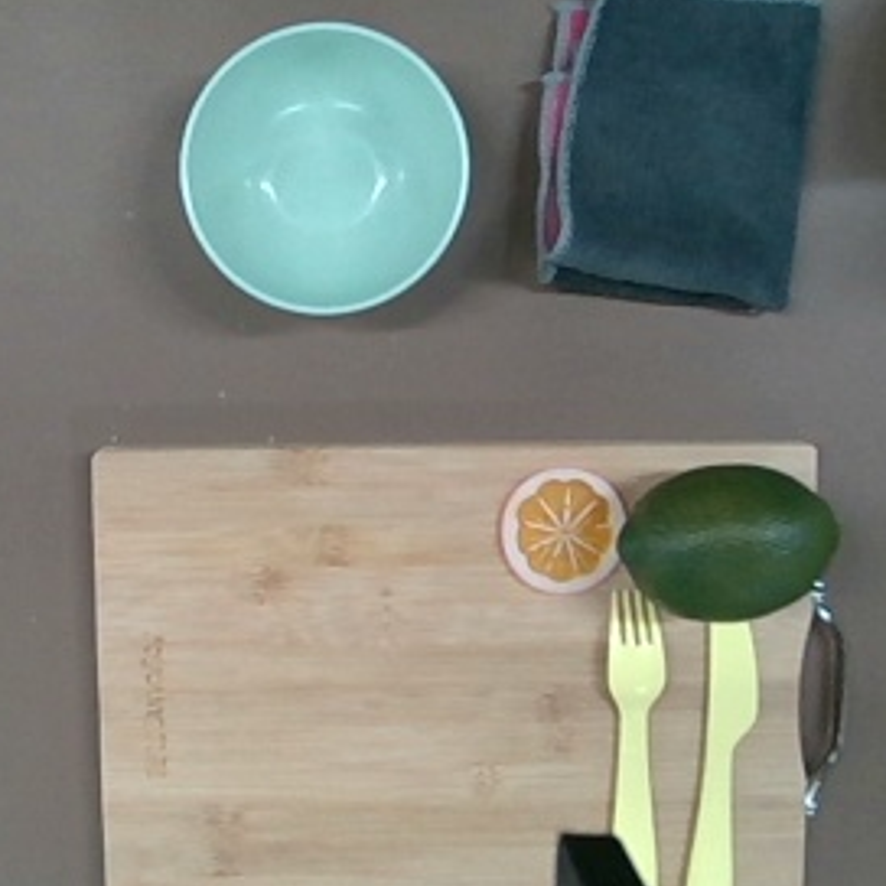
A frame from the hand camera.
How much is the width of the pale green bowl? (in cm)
About 12.1 cm.

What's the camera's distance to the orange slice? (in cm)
Somewhere near 57.0 cm.

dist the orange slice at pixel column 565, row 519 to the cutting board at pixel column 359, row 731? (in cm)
I'd say 13.7 cm.

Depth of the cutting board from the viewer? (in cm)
The camera is 58.8 cm from the cutting board.

